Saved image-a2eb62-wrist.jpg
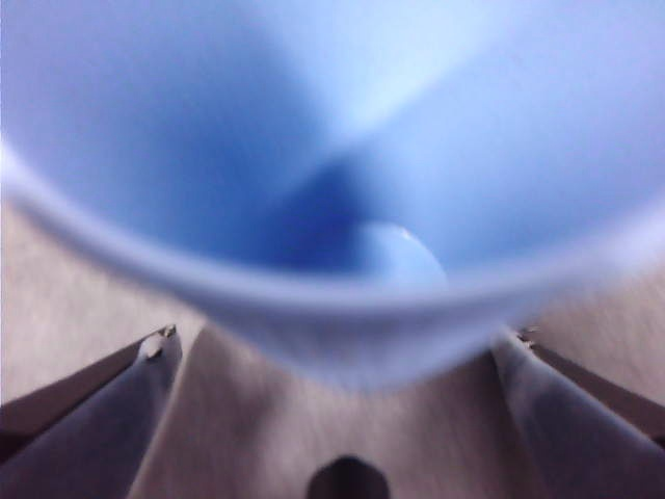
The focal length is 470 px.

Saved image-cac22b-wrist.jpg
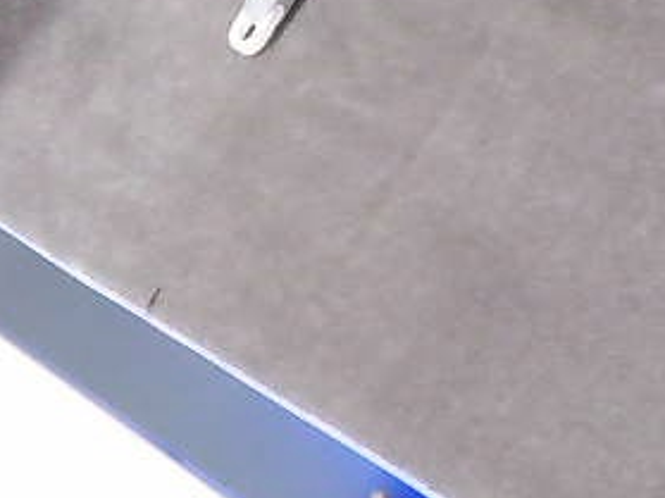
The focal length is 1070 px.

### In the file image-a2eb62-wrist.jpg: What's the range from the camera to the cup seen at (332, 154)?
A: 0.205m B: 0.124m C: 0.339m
B: 0.124m

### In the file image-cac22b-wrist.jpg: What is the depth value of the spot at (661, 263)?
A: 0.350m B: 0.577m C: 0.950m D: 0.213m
A: 0.350m

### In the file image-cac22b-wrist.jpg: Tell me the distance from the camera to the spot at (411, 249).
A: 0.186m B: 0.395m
B: 0.395m

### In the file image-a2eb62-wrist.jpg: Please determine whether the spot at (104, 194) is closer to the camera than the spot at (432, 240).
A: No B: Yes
B: Yes

